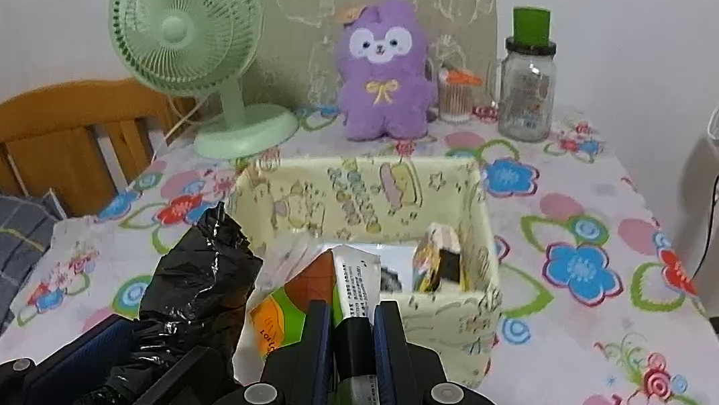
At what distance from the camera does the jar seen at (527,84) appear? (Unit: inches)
20.0 in

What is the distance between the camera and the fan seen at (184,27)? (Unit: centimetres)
44.4 cm

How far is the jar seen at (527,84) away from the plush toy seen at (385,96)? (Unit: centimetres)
19.9 cm

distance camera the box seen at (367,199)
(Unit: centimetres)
35.8 cm

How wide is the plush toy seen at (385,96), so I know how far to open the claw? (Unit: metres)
0.128 m

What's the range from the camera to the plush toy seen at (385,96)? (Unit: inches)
22.0 in

